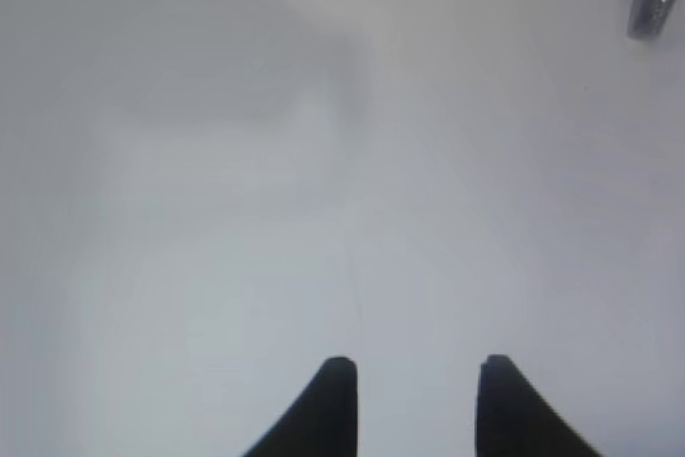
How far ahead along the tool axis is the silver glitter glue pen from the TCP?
22.9 cm
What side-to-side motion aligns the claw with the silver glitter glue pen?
right: 11.5 cm
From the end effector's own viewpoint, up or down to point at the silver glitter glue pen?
up
